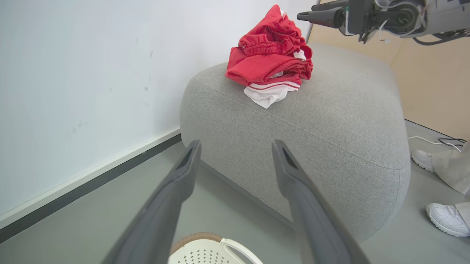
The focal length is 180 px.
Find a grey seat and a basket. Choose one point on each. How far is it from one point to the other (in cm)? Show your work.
Grey seat: pixel (330, 121), depth ≈ 34.5 cm
Basket: pixel (199, 237), depth ≈ 33.0 cm
Difference across the image ≈ 33.5 cm
Depth difference = 34.5 - 33.0 = 1.5 cm
Straight-line distance = √(difference across the image² + depth difference²) = √(33.5² + 1.5²) = 33.5 cm
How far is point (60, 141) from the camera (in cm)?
38.5
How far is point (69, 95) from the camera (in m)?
0.364
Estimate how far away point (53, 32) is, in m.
0.301
